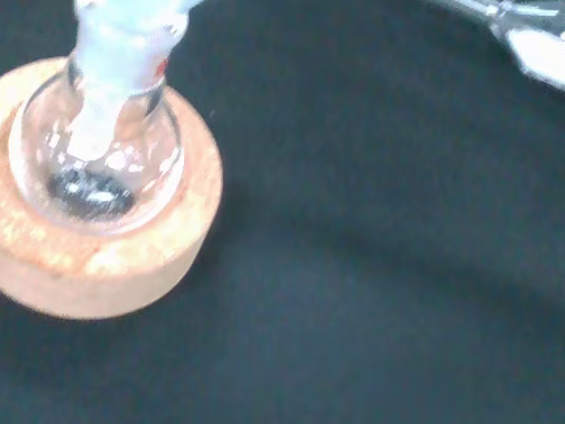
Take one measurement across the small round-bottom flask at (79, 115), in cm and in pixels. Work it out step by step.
Physical size ≈ 4.5 cm
Edge pixels: (21, 107), (177, 130)
Size in pixels = √((177 − 21)² + (130 − 107)²) = 158 px
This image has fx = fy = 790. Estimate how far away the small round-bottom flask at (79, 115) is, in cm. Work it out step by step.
Distance from the camera = focal length × physical size ÷ size in pixels = 790 × 4.5 ÷ 158 = 22.5 cm
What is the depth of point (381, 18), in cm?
36.0
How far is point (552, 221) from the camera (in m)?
0.34
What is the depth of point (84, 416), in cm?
23.5
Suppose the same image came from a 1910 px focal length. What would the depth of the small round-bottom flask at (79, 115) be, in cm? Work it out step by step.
Distance from the camera = focal length × physical size ÷ size in pixels = 1910 × 4.5 ÷ 158 = 54.4 cm
